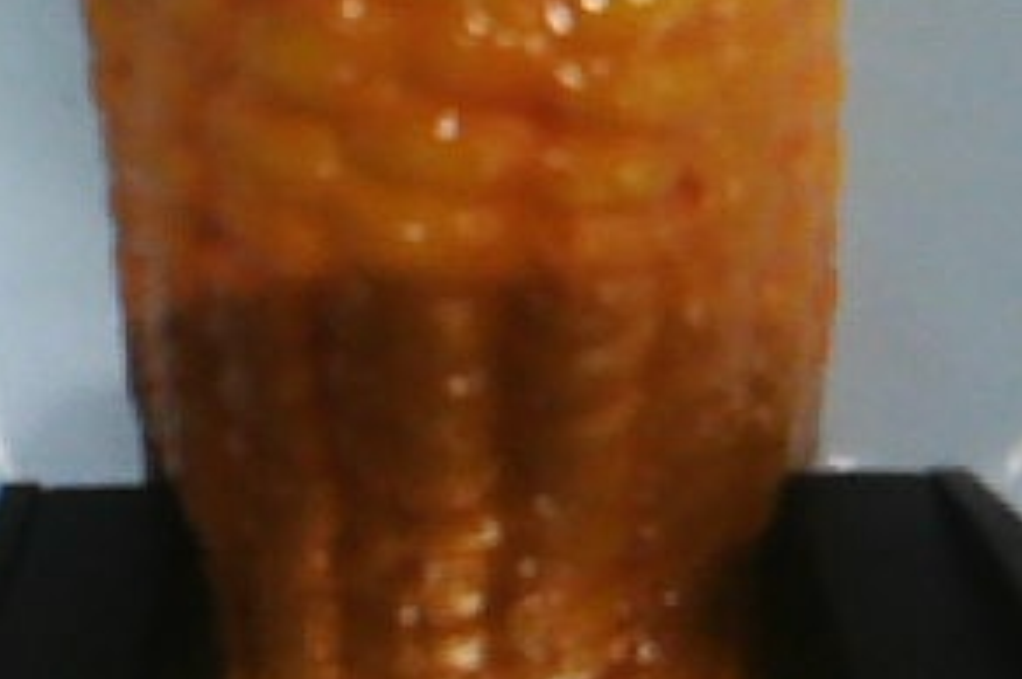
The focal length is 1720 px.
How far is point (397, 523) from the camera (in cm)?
10.0
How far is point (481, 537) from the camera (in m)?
0.101
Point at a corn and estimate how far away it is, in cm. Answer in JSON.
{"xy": [463, 1], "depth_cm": 9.0}
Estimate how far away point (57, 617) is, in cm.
9.5
